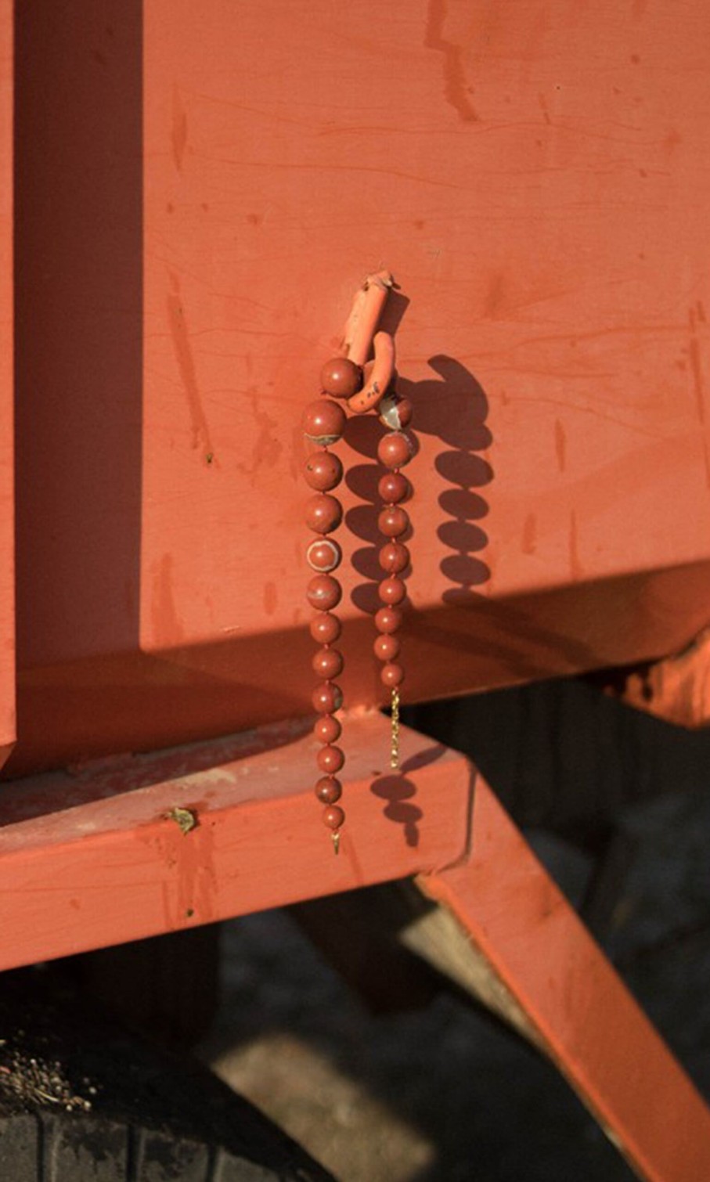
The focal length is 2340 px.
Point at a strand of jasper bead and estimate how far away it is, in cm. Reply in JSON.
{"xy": [324, 578], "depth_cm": 102.1}
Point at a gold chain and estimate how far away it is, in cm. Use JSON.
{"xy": [394, 730], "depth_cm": 108.3}
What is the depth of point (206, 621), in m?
1.007
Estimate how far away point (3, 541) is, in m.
0.922
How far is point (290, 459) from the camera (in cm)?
101.7
